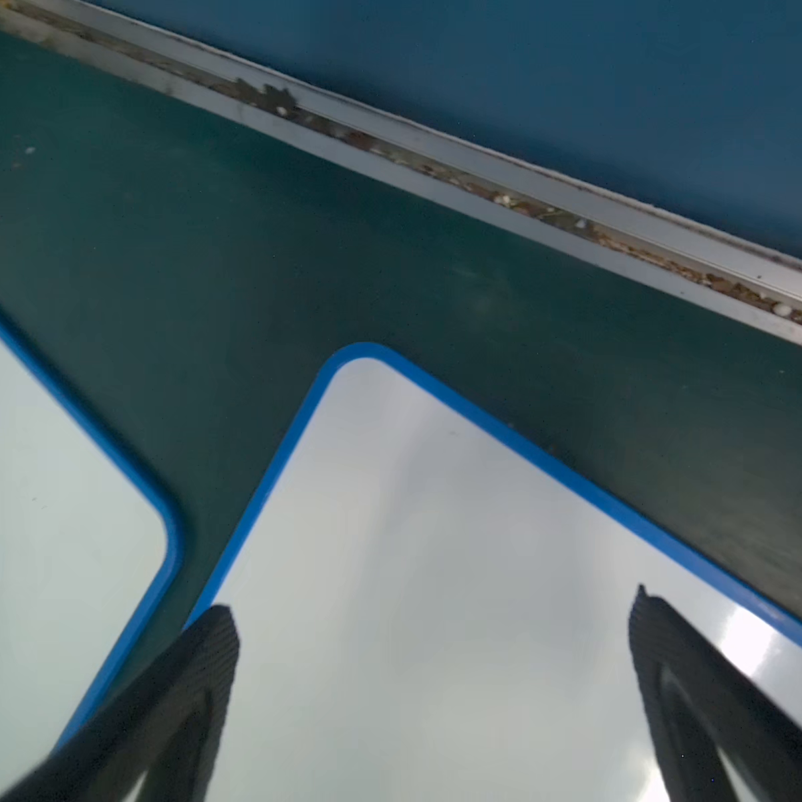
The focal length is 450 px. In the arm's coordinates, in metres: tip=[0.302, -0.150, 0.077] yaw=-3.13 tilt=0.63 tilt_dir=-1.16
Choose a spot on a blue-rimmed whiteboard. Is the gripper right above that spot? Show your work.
Blue-rimmed whiteboard: pixel (429, 575)
Going straight down, the gripper lands at: (476, 554)
Error right in the image ≈ -0.017 m
Error up in the image ≈ -0.008 m
Image right, in the arm's axes = (cos(yaw), sin(yaw)) = (cos(-3.13), sin(-3.13)) = (-1.000, -0.012)
Image up, in the arm's axes = (-sin(yaw), cos(yaw)) = (0.012, -1.000)
Move = error right · image right + error up · image up = -0.017 · (-1.000, -0.012) + (-0.008) · (0.012, -1.000) = (0.017, 0.008) m
New position = tip + move = (0.302, -0.150) + (0.017, 0.008) = (0.319, -0.142) m
Length of the move = √(0.017² + 0.008²) = 0.019 m
Lined up (within 0.02 m)? 0.019 < 0.02, so yes
